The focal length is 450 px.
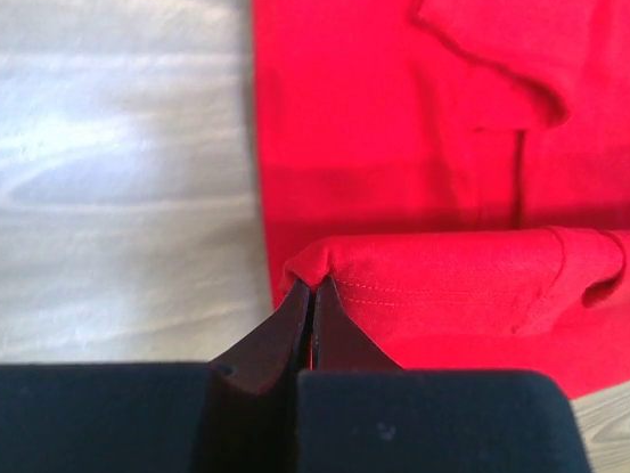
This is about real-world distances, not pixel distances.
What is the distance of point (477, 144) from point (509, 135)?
0.02 meters

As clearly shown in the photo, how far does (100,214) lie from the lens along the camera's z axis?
18.5cm

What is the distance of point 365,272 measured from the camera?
146 millimetres

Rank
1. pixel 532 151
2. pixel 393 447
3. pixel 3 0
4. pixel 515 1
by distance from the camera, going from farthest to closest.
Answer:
pixel 532 151
pixel 515 1
pixel 3 0
pixel 393 447

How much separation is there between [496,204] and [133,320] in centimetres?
18.0

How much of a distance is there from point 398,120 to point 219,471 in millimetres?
178

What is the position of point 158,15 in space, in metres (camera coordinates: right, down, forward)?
(-0.061, -0.086, 0.174)

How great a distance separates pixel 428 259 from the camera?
14.8 centimetres

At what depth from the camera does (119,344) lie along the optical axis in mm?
199

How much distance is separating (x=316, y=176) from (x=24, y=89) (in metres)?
0.12

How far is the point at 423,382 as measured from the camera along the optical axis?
32 millimetres

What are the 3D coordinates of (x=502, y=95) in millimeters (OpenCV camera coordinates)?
(87, -66, 202)

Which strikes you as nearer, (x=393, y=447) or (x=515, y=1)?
(x=393, y=447)

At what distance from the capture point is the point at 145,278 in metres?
0.20

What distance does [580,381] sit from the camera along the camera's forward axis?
0.856 ft

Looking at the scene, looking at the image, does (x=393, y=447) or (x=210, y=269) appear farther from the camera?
(x=210, y=269)

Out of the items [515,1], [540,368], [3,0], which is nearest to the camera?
[3,0]

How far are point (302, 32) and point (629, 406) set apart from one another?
1.062 ft

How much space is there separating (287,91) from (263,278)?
0.08 m

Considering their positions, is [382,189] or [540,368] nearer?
[382,189]

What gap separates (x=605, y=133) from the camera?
0.774 ft

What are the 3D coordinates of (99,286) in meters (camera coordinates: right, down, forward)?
(-0.091, 0.021, 0.191)

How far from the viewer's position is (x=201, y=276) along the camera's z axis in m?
0.20
